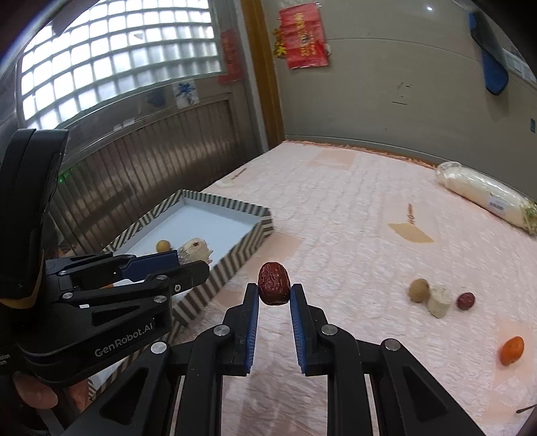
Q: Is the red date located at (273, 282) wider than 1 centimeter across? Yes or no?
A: yes
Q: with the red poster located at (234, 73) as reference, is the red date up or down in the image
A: down
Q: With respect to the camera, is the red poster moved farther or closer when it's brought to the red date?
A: closer
